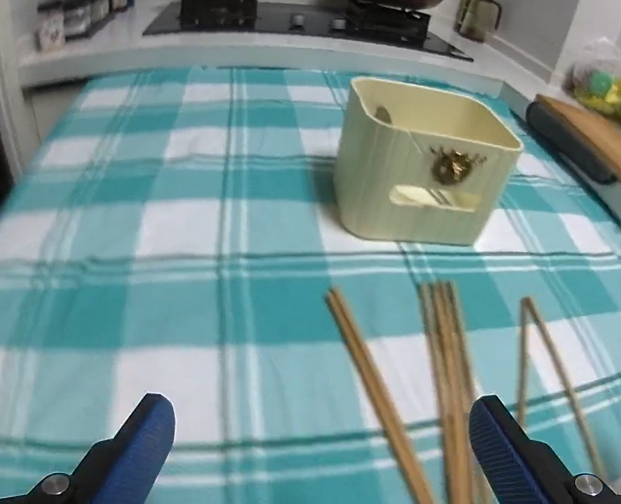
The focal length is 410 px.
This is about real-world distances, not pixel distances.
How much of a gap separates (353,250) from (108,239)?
23.5cm

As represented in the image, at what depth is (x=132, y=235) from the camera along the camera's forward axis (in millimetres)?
364

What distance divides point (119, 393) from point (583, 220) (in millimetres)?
611

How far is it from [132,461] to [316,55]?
2.514 feet

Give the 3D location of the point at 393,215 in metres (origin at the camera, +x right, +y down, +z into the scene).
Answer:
(0.079, -0.035, 0.383)

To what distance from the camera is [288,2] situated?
109.4 centimetres

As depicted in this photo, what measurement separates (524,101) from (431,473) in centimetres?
78.2

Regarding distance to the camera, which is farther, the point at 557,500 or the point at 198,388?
the point at 198,388

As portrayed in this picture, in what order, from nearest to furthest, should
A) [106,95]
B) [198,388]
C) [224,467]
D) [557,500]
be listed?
1. [557,500]
2. [224,467]
3. [198,388]
4. [106,95]

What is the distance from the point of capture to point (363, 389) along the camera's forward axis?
0.280 m

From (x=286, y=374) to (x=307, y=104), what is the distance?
47.0cm

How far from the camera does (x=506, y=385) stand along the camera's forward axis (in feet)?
0.968

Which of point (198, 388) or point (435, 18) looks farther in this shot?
point (435, 18)

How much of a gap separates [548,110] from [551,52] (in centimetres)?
38.3

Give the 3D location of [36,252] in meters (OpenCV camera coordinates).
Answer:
(-0.264, -0.006, 0.331)

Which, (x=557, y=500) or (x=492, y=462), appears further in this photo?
(x=492, y=462)

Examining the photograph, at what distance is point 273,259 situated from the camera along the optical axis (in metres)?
0.364

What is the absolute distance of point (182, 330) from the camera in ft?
0.976

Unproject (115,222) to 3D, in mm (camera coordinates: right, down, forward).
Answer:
(-193, -32, 374)

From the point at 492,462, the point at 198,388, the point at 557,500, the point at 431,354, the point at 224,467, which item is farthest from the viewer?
the point at 431,354

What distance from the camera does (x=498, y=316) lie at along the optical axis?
35.0cm

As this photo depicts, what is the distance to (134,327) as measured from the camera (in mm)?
291

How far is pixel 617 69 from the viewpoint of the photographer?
0.730 m
